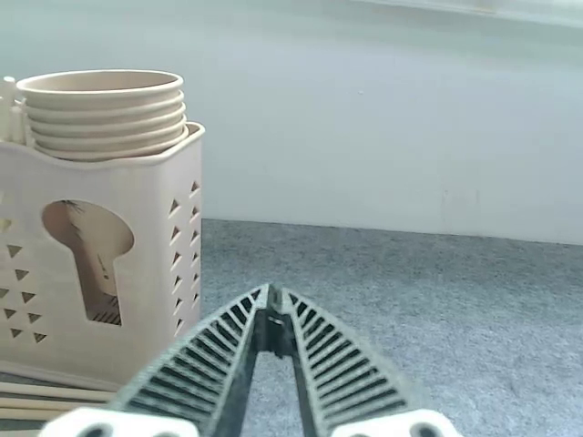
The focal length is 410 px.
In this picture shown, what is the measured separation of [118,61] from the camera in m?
0.41

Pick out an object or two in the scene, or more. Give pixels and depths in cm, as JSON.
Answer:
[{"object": "basket", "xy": [109, 265], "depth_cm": 22.1}]

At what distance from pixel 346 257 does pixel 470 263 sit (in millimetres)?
136

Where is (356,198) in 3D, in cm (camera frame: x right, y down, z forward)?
(6.4, -2.3, 48.1)

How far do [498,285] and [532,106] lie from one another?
7.51 inches

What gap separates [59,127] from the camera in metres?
0.18

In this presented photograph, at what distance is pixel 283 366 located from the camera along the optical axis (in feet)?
0.95

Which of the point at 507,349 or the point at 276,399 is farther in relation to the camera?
the point at 507,349

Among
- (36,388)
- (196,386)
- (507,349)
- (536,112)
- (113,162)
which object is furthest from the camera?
(536,112)

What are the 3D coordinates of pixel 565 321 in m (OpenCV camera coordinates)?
(0.235, 0.092, 0.368)

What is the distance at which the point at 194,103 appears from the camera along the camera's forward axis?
16.85 inches

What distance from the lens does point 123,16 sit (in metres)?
0.39

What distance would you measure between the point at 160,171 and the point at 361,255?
0.938 ft

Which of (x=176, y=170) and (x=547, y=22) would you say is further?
(x=547, y=22)

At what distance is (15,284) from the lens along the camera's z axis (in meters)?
0.23

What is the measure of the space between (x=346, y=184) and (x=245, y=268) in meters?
0.16

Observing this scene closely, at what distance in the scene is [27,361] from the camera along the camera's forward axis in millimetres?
262

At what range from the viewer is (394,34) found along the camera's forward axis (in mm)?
400
